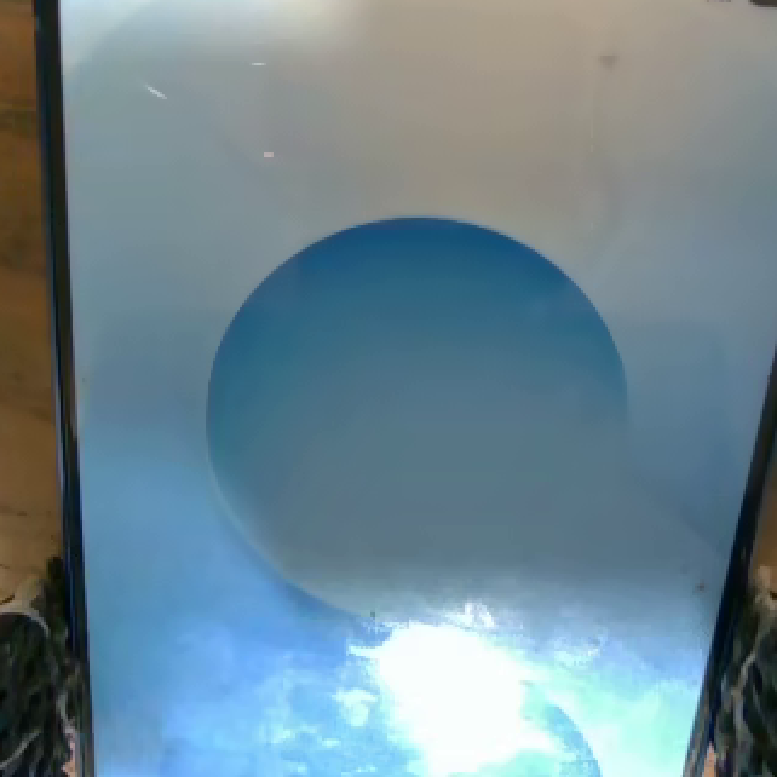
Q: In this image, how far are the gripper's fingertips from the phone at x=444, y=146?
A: 58 mm.
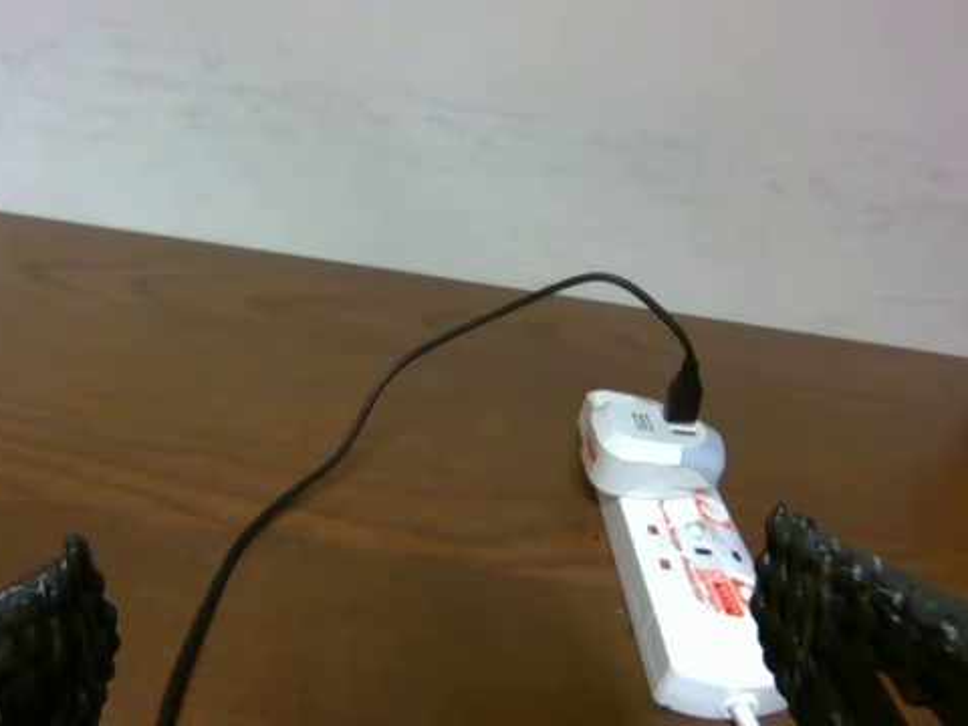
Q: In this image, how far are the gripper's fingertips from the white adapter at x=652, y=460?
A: 259 mm.
